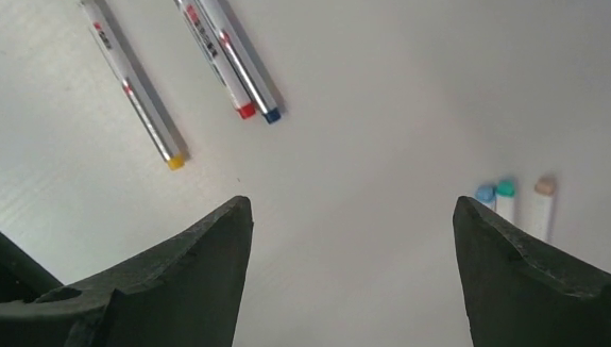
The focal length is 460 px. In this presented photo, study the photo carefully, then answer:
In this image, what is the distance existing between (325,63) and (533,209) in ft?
0.536

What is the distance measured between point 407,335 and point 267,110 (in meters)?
0.188

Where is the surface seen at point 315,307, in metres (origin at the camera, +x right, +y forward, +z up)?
(0.008, 0.320, -0.091)

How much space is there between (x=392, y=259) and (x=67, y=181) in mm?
209

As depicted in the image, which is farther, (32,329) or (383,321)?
(383,321)

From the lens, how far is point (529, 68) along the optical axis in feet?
0.845

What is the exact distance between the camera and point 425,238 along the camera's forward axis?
0.980 ft

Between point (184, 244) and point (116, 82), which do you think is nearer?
point (184, 244)

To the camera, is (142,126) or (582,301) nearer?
(582,301)

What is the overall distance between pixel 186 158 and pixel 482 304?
215 mm

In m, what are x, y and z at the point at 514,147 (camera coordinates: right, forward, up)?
(0.132, 0.274, 0.016)

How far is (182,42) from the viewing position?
264mm

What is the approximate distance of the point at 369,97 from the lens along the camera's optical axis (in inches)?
10.59

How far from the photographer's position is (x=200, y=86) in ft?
0.893

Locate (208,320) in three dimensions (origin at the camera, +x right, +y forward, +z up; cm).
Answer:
(-2.2, 10.9, -3.3)

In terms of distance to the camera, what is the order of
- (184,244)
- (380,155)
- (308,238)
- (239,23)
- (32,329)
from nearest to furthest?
(32,329), (184,244), (239,23), (380,155), (308,238)

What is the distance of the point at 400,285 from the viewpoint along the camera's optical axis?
31.2 centimetres

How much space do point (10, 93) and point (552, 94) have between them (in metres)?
0.319

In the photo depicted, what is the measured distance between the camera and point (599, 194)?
282mm

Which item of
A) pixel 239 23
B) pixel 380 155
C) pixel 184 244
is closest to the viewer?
pixel 184 244

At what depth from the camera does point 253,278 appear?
31.4 cm

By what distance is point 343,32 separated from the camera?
0.843 feet

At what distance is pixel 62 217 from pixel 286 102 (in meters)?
0.160
